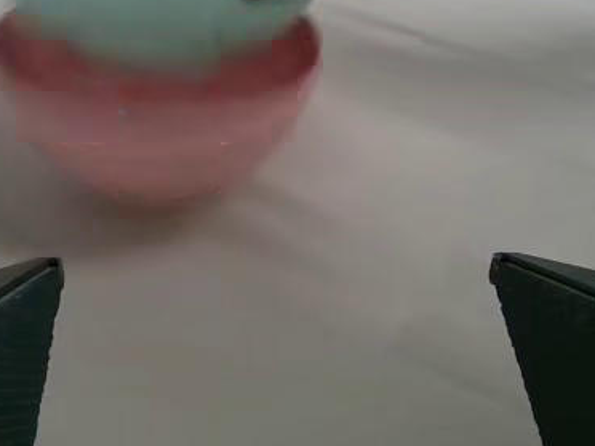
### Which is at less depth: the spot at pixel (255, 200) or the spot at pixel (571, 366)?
The closer one is the spot at pixel (571, 366).

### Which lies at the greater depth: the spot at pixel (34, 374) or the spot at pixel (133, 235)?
I'd go with the spot at pixel (133, 235).

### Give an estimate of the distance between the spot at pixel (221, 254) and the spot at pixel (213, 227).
They're about 1.3 cm apart.

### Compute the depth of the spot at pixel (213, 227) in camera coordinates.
24.2 cm.

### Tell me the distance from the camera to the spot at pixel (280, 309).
The spot at pixel (280, 309) sits about 22.3 cm away.

